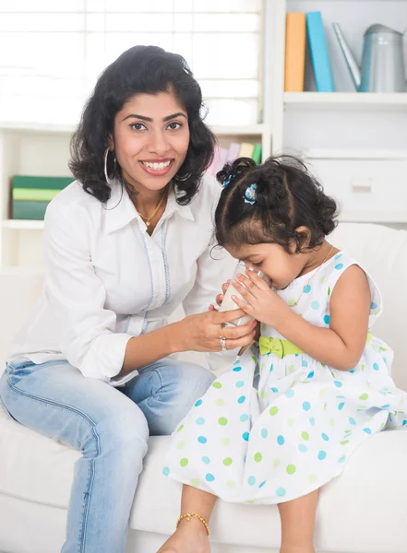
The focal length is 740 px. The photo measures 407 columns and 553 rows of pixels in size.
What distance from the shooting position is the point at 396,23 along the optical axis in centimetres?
307

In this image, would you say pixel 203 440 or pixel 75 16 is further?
pixel 75 16

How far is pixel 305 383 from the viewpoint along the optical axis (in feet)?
4.66

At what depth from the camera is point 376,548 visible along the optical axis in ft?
4.42

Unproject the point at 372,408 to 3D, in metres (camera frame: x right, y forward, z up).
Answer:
(0.33, 1.47, -0.26)

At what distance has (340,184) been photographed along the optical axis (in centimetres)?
280

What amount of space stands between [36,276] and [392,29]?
6.01ft

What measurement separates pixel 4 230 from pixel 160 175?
1622mm

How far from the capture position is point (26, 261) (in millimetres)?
3230

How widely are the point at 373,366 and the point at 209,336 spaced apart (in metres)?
0.34

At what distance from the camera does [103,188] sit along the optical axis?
5.27 feet

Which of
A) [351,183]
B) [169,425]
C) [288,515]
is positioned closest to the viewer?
[288,515]

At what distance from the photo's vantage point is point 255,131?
2.87 metres

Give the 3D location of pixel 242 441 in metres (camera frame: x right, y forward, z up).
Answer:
(0.07, 1.42, -0.32)

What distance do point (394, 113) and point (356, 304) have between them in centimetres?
191

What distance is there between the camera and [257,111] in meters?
3.14

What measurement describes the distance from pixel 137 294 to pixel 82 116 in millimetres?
408

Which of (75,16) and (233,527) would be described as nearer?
(233,527)

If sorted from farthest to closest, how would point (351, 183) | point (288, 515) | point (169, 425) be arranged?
1. point (351, 183)
2. point (169, 425)
3. point (288, 515)

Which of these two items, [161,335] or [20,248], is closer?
[161,335]

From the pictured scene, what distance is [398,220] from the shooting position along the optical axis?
9.18ft

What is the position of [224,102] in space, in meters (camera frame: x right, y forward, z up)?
(0.09, 3.17, 0.74)

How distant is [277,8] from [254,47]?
0.34 m
